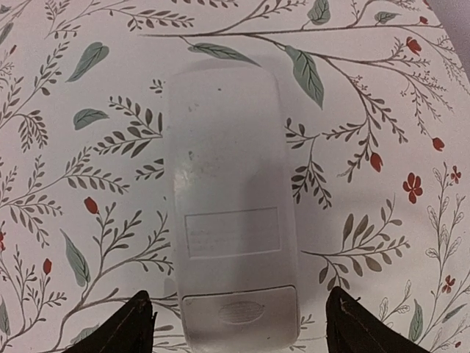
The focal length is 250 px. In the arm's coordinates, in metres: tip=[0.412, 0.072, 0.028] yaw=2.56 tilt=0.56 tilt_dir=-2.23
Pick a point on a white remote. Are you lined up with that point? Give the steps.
White remote: pixel (231, 220)
Spot straight below the gripper: (239, 302)
Offset right in the image ~ -0.002 m
Offset up in the image ~ 0.034 m
Image right, in the arm's axes = (cos(yaw), sin(yaw)) = (cos(2.56), sin(2.56)) = (-0.836, 0.549)
Image up, in the arm's axes = (-sin(yaw), cos(yaw)) = (-0.549, -0.836)
Move = offset right * image right + offset up * image up = -0.002 * (-0.836, 0.549) + 0.034 * (-0.549, -0.836) = (-0.017, -0.030) m
Target = tip + move = (0.412, 0.072) + (-0.017, -0.030) = (0.395, 0.042) m
Length of the move = sqrt((-0.017)**2 + (-0.030)**2) = 0.034 m
Lined up (within 0.02 m)? 0.034 >= 0.02, so no
